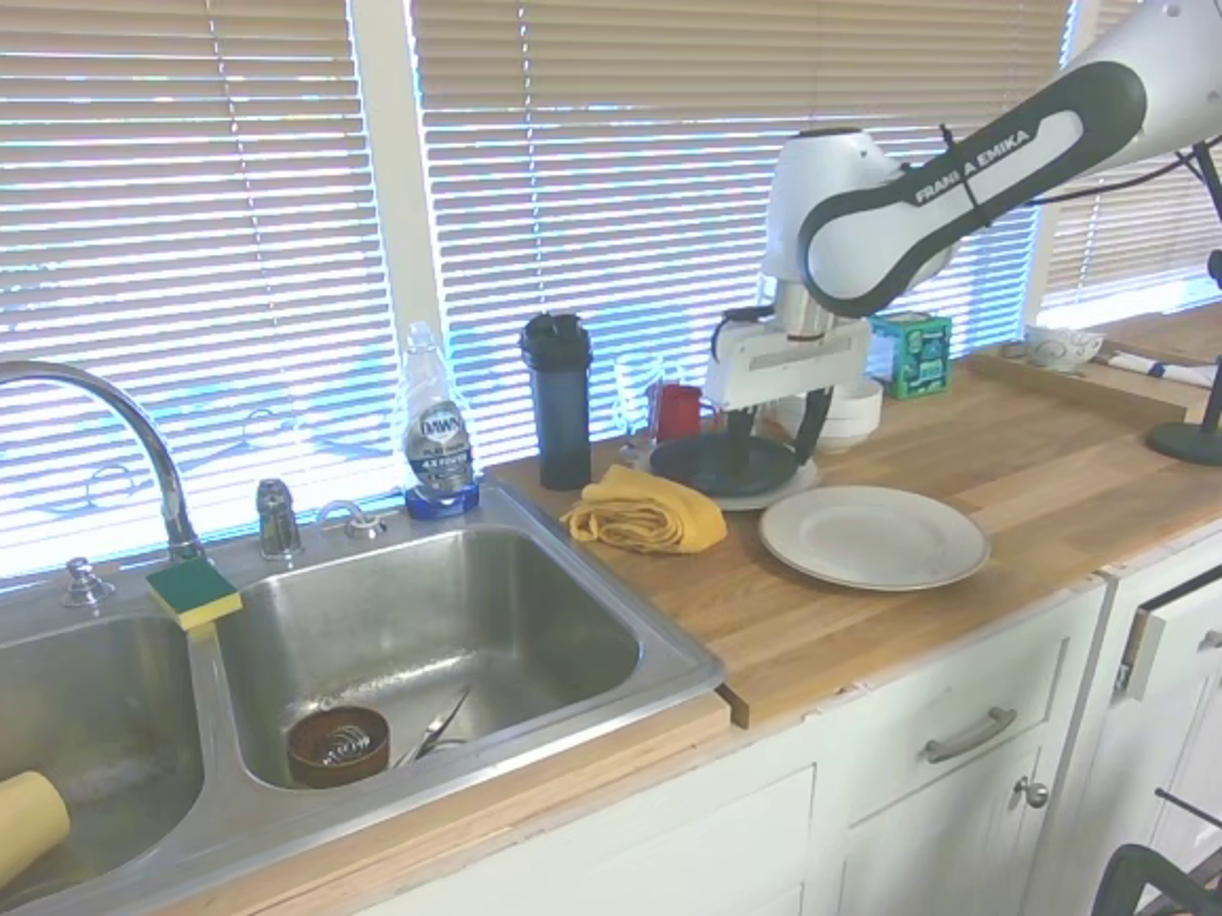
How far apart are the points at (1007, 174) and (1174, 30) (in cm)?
12.1
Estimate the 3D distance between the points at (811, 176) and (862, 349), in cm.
21.7
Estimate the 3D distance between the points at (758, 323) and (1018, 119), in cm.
29.2
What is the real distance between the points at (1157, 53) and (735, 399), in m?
0.414
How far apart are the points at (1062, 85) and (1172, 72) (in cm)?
6.4
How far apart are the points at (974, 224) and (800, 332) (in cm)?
22.8
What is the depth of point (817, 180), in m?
0.738
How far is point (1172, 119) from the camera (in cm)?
55.4
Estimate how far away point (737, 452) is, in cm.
89.6
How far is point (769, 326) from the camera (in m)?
0.822
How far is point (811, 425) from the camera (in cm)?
92.1
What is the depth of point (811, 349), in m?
0.857
